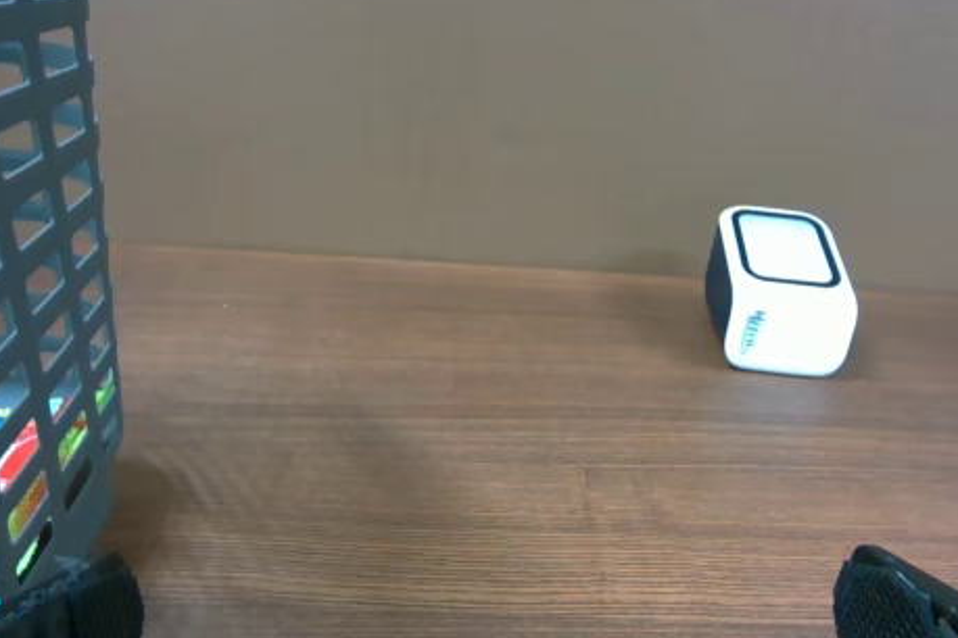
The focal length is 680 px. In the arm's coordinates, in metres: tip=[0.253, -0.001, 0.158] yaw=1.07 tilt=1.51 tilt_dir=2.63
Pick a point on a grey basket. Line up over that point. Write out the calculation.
Grey basket: at (24, 332)
Spot straight below the gripper: below the image
Error right in the image ≈ -0.155 m
Error up in the image ≈ 0.136 m
Image right, in the arm's axes = (cos(yaw), sin(yaw)) = (cos(1.07), sin(1.07)) = (0.480, 0.877)
Image up, in the arm's axes = (-sin(yaw), cos(yaw)) = (-0.877, 0.480)
Move = error right × image right + error up × image up = -0.155 × (0.480, 0.877) + 0.136 × (-0.877, 0.480) = (-0.194, -0.071) m
Target = tip + move = (0.253, -0.001) + (-0.194, -0.071) = (0.059, -0.072) m
Distance to move = √((-0.194)² + (-0.071)²) = 0.207 m
Lined up already (within 0.02 m)? 0.207 ≥ 0.02, so no
